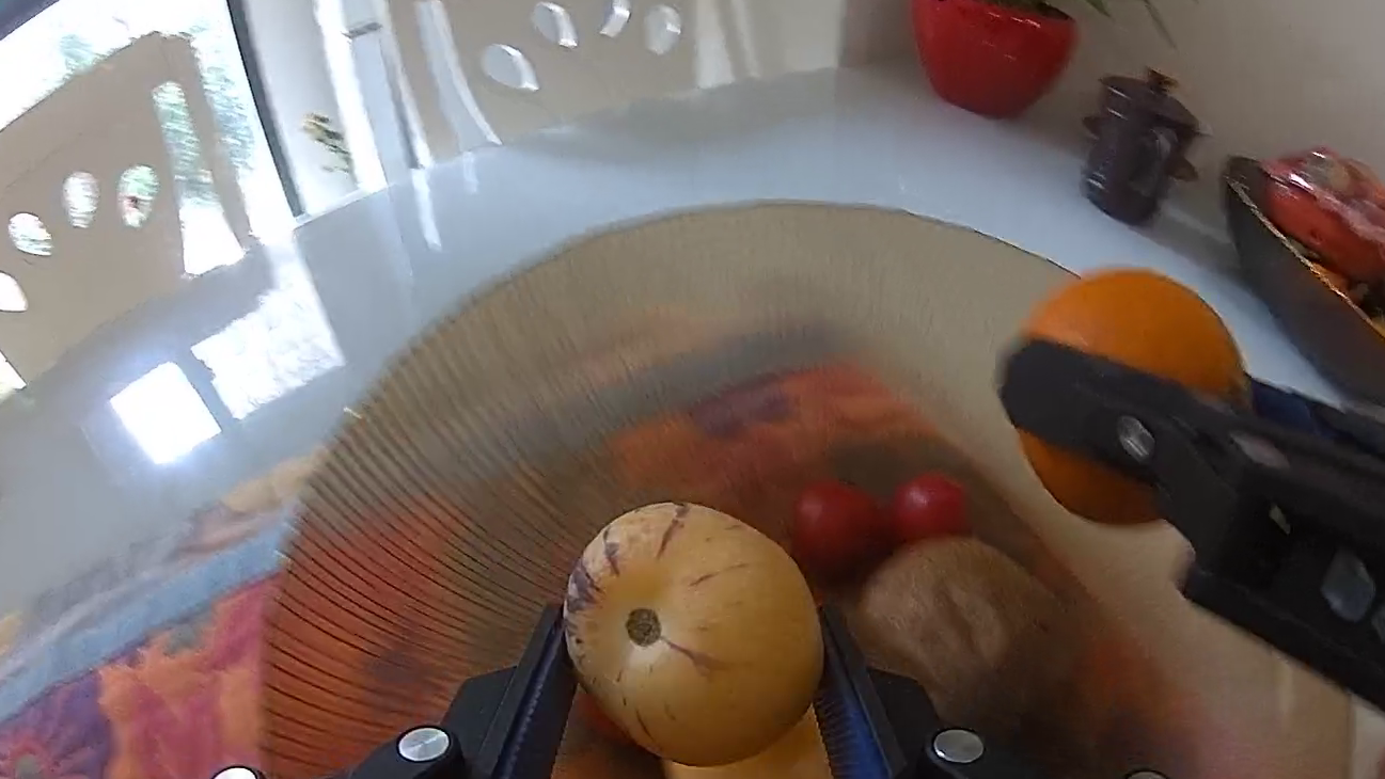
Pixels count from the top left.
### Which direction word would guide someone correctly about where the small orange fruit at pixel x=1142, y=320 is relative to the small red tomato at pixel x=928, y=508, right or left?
Right

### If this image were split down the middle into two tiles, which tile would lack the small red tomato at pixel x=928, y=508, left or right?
Left

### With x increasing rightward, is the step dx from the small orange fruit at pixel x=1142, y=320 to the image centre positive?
No

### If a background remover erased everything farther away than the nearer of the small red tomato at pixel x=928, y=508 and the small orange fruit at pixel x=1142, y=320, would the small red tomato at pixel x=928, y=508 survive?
No

